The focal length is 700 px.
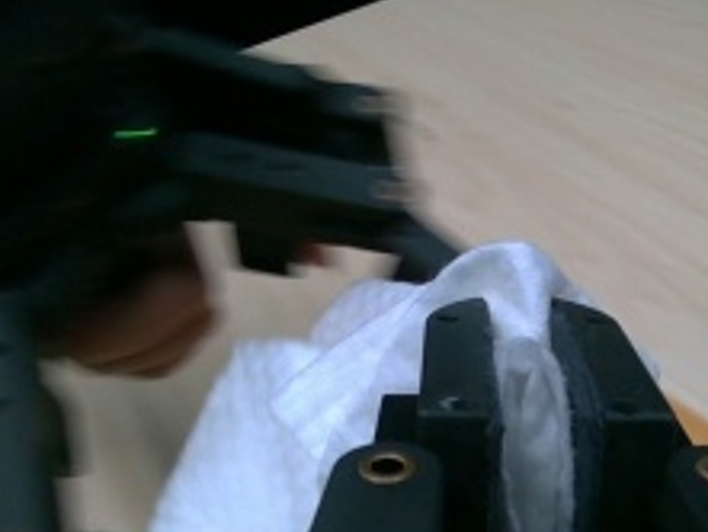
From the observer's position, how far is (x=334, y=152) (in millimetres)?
165

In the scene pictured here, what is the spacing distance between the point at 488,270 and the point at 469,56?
38.1 centimetres

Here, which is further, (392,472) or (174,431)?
(174,431)

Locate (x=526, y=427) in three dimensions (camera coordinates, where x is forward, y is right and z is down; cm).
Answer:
(8.3, 2.1, 2.0)

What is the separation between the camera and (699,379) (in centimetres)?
24.5

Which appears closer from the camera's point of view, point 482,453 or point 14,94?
point 482,453

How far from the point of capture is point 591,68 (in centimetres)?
43.0

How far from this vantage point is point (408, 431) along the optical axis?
81mm

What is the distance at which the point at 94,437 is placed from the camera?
0.911 ft

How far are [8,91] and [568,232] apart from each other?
0.24 meters

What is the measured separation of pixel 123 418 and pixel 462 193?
189 millimetres

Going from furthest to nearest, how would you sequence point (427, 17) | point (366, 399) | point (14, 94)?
point (427, 17)
point (14, 94)
point (366, 399)

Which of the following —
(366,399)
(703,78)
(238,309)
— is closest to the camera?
(366,399)

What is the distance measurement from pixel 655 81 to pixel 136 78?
0.35 meters

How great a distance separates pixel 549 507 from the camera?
0.08 metres

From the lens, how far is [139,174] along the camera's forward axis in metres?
0.15

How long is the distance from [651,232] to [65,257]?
0.25 metres

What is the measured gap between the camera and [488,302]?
4.13 inches

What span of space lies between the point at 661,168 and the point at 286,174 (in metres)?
0.26

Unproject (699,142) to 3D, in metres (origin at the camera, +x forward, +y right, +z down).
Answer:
(0.355, 0.185, -0.066)

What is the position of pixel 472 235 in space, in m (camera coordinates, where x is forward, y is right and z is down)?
(0.329, 0.057, -0.014)

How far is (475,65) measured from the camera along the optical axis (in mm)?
454

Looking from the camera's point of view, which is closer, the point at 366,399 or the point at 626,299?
the point at 366,399
